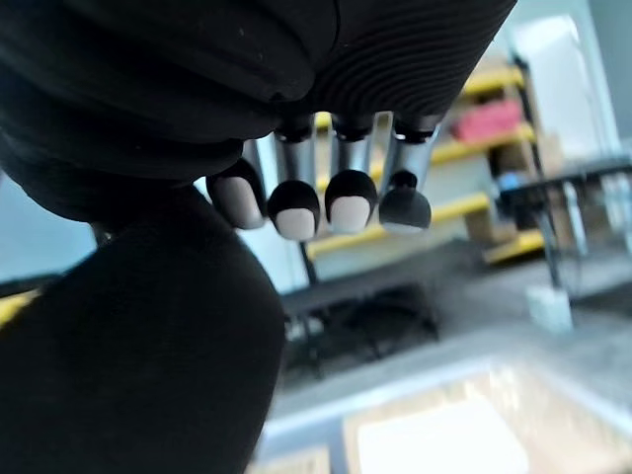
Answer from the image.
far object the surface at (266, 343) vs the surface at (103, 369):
The surface at (266, 343)
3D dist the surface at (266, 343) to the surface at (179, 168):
5.5 centimetres
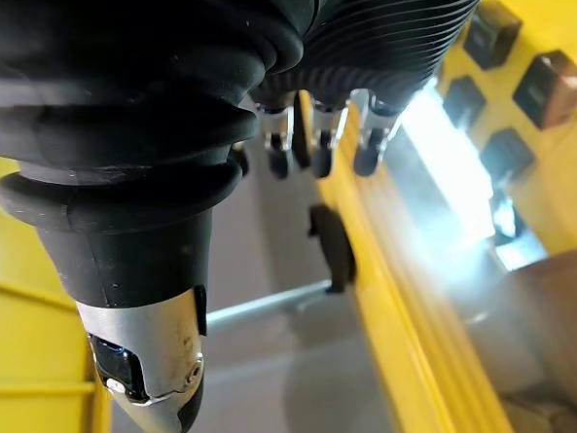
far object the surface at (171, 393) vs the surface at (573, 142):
The surface at (573, 142)
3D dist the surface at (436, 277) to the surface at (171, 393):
36.2 centimetres
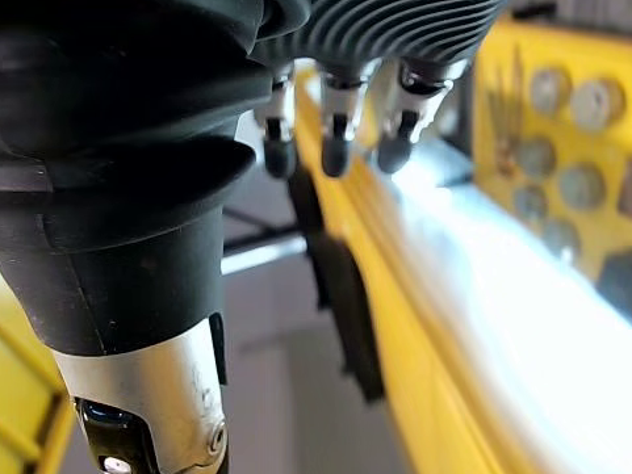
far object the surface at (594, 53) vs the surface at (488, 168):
The surface at (488, 168)
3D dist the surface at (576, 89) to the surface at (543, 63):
10.4 centimetres
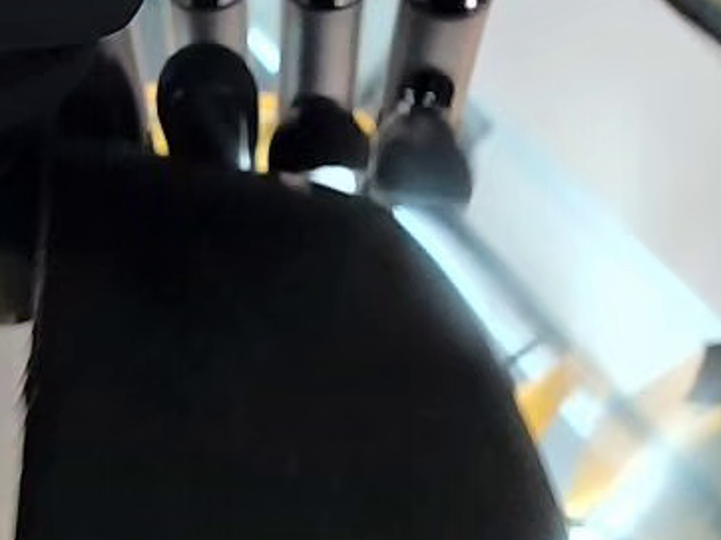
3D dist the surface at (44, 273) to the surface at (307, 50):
8.1 centimetres
